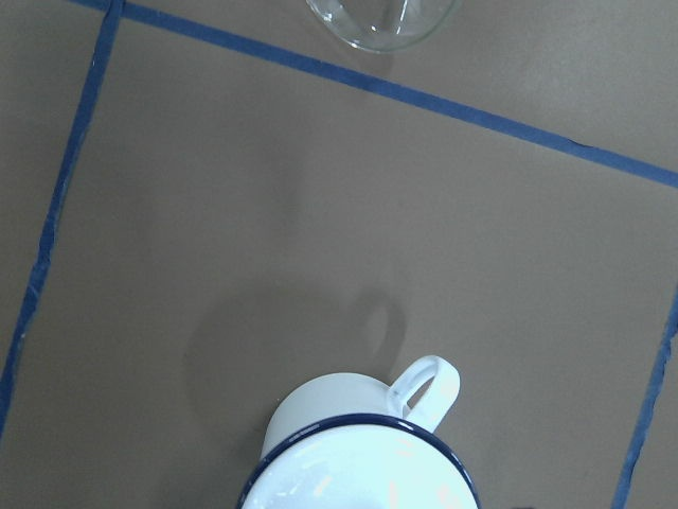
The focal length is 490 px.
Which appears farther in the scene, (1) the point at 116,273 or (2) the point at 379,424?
(1) the point at 116,273

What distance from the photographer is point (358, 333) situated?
0.312 metres

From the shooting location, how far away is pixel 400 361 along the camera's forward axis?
31.4 cm

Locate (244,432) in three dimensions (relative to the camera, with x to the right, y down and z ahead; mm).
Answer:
(-60, 110, 309)

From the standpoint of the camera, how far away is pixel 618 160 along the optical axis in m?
0.320

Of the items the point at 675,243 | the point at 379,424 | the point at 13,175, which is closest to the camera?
the point at 379,424

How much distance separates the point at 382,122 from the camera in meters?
0.309

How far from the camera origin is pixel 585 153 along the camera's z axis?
1.043 ft

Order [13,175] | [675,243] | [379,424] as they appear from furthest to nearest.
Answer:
[675,243]
[13,175]
[379,424]

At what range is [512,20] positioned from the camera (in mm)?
313

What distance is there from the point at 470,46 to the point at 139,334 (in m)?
0.275

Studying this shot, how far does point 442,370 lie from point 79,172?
0.810 feet

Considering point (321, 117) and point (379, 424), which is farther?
point (321, 117)

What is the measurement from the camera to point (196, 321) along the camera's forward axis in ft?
1.002

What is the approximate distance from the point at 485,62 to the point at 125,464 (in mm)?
339

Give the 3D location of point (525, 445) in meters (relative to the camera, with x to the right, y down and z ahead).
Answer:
(0.122, 0.124, 0.322)

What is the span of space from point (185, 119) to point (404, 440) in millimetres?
223

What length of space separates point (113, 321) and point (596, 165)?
0.322 metres

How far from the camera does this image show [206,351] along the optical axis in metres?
0.306

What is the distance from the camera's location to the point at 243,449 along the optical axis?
0.309m

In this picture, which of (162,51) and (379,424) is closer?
(379,424)

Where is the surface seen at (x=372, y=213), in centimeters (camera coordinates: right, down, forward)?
(2.1, -2.7, 31.0)

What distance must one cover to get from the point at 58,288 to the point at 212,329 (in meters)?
0.096
